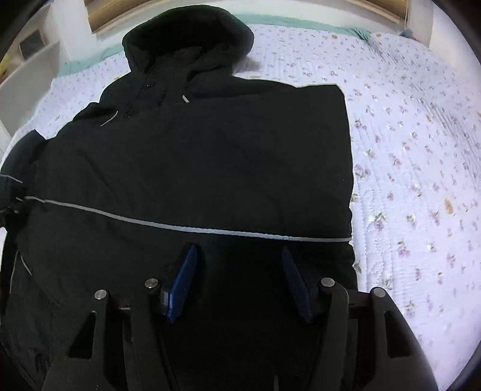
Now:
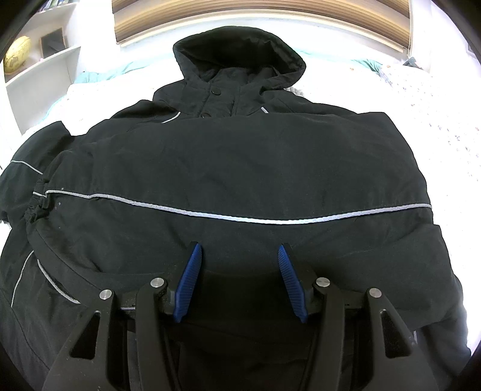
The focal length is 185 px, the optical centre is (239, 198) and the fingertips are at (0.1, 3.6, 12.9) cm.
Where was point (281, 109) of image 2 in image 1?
[201, 95]
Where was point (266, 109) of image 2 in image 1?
[187, 97]
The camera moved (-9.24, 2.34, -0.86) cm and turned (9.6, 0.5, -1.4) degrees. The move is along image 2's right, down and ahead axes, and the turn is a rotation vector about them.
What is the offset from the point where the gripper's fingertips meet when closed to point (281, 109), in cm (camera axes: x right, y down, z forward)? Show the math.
Match in image 1: (201, 95)
Lens distortion: too large to triangulate
Depth by eye ≈ 21.9 cm
Right of the camera ≈ 5.5 cm
Down from the camera ≈ -11.7 cm
Offset = (right, down, depth) - fingertips = (5.5, -11.7, 21.9) - (0.1, 3.6, 12.9) = (5.4, -15.3, 9.0) cm
Would closing now pinch that exact spot? no
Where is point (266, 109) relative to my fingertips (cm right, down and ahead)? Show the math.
Match in image 1: (187, 97)
Lens distortion: too large to triangulate
Depth by eye ≈ 22.4 cm
Right of the camera ≈ 3.6 cm
Down from the camera ≈ -11.9 cm
Offset = (right, down, depth) - fingertips = (3.6, -11.9, 22.4) - (0.1, 3.6, 12.9) = (3.5, -15.5, 9.5) cm
Would closing now pinch that exact spot? no
